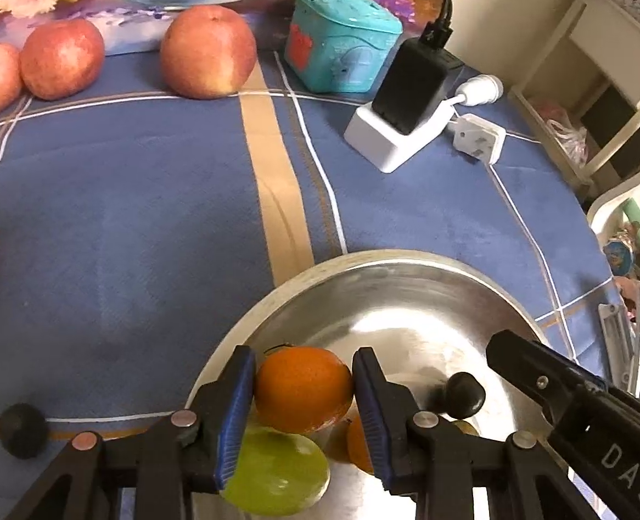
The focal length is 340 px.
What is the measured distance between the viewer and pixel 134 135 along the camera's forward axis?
19.1 cm

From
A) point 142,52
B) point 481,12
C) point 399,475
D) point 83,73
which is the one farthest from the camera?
point 481,12

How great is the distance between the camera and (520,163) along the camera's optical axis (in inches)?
13.28

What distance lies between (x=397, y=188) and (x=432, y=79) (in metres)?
0.085

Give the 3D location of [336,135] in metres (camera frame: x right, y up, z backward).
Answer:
(0.013, 0.097, -0.250)

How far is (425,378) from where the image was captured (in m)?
0.177

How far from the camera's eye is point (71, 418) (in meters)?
0.111

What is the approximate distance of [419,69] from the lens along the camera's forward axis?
0.613 ft

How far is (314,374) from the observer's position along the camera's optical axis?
0.102 metres

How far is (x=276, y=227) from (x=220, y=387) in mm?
113

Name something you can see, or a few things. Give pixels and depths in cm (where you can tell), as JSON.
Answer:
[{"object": "black charger", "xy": [410, 111], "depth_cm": 21.3}, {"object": "dark plum", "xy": [21, 429]}, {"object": "steel bowl", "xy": [404, 275], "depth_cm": 17.4}, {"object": "teal box", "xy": [341, 39], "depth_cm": 22.4}]

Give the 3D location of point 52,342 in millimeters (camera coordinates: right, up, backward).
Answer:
(-131, -40, -123)

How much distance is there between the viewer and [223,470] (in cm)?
6.4

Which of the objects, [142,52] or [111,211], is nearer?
[111,211]

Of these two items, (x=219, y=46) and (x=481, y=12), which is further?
(x=481, y=12)

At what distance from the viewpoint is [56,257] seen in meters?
0.141

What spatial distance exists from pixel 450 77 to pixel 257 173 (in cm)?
14.4

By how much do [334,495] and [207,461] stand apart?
0.340ft
